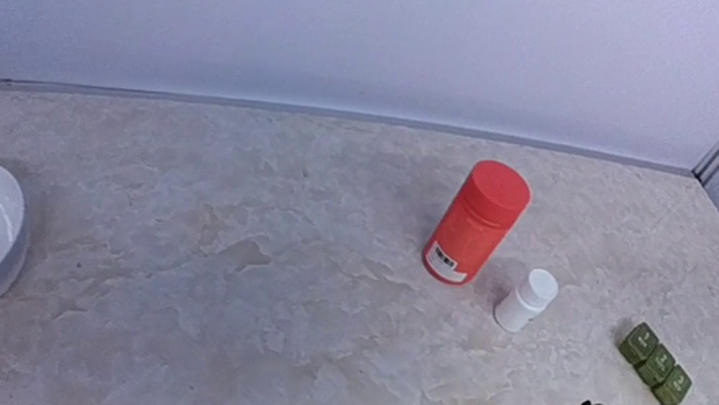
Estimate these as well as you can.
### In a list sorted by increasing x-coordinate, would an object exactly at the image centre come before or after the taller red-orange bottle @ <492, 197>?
before

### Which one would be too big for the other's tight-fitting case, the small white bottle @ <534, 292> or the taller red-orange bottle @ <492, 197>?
the taller red-orange bottle

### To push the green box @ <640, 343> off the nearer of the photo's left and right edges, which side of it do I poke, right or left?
left

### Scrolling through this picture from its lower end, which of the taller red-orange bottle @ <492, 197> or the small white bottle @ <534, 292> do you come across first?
the small white bottle

